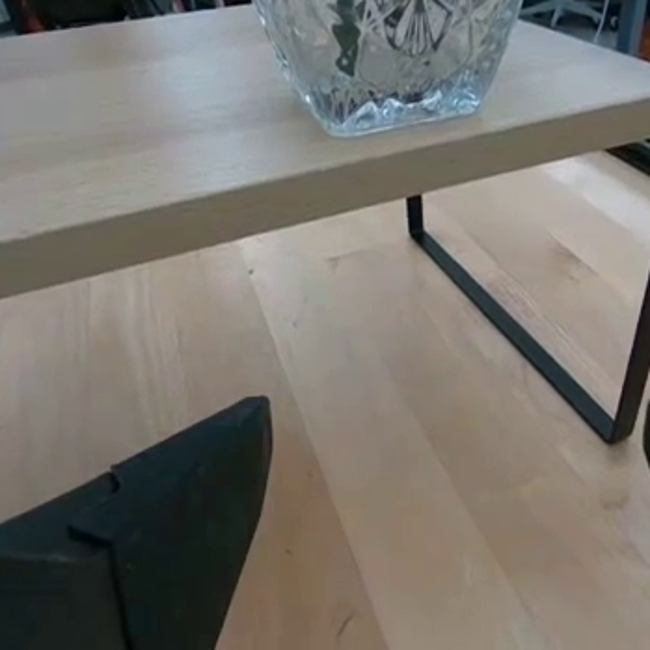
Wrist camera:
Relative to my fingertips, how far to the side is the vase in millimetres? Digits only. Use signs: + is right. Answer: -13
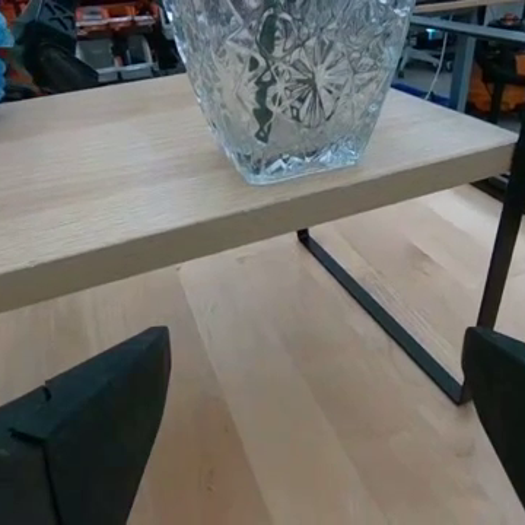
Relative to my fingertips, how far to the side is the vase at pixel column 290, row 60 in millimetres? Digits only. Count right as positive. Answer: -4
